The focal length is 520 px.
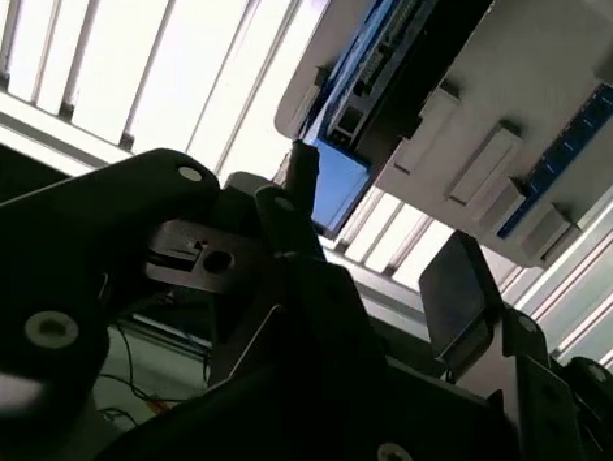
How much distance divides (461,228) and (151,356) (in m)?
1.181

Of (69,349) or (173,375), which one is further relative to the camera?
(173,375)

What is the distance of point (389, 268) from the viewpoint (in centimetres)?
37.3

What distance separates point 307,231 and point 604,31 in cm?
25.8

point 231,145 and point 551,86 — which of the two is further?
point 231,145

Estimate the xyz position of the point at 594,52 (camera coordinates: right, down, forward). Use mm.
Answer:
(161, -100, 280)

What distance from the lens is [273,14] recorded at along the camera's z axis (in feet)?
0.968

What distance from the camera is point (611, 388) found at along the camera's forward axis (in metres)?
0.105

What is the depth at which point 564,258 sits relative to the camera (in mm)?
351

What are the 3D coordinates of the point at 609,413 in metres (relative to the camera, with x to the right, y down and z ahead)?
(0.063, 0.038, 0.101)

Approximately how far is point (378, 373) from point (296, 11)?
0.856 ft

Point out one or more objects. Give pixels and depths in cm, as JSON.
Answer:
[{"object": "disk", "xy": [411, 39], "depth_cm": 15.0}, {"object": "holder", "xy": [539, 112], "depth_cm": 29.7}]

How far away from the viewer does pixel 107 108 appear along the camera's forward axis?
1.090ft

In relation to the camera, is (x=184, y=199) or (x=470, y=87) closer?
(x=184, y=199)

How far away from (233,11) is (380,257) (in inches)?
7.25

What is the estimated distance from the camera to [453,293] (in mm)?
132

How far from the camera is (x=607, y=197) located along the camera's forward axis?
1.069 feet

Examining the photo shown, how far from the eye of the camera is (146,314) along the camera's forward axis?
1211mm
